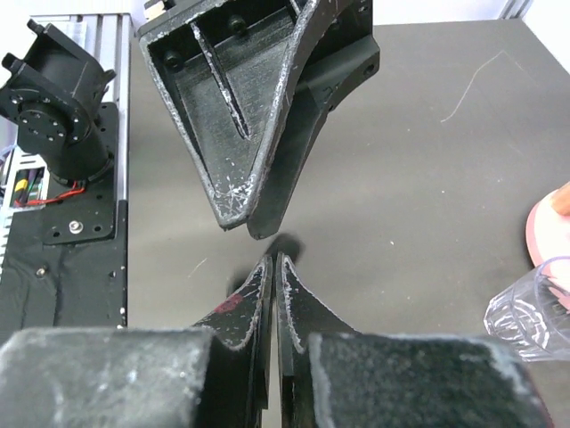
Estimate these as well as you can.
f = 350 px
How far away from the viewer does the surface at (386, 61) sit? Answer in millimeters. approximately 560 millimeters
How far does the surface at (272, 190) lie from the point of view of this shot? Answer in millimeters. approximately 180 millimeters
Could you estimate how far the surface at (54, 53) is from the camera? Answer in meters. approximately 0.296 meters
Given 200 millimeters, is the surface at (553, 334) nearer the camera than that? nope
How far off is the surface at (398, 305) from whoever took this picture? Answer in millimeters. approximately 358 millimeters
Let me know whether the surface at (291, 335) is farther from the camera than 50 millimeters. yep
